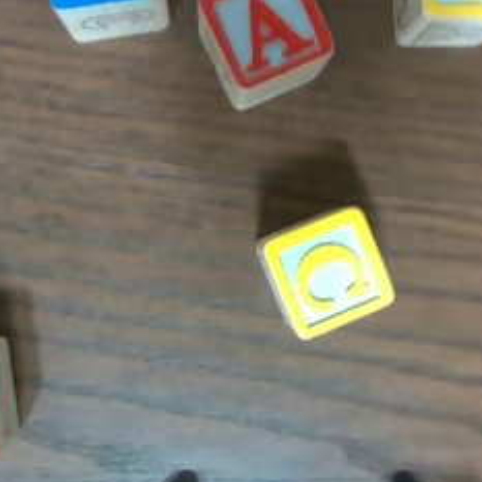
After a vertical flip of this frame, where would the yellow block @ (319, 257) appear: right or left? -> Right.
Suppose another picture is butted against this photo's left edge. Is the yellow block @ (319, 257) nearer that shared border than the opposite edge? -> No.
